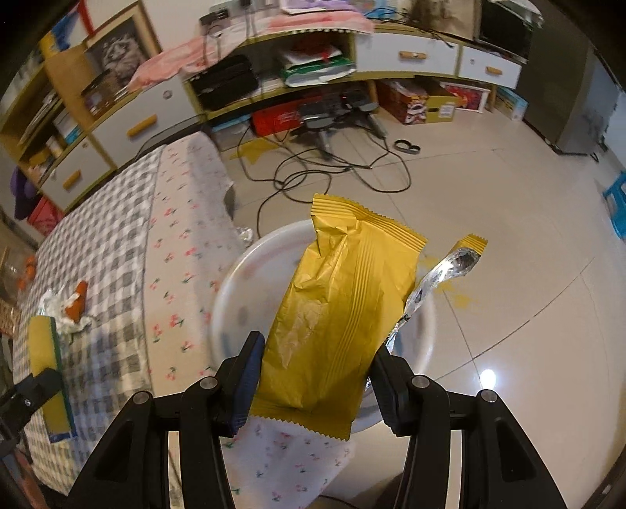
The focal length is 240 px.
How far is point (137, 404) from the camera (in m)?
0.058
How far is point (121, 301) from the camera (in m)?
0.203
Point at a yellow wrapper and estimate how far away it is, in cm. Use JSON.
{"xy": [353, 281], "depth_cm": 10.7}
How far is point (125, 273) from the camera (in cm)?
21.9
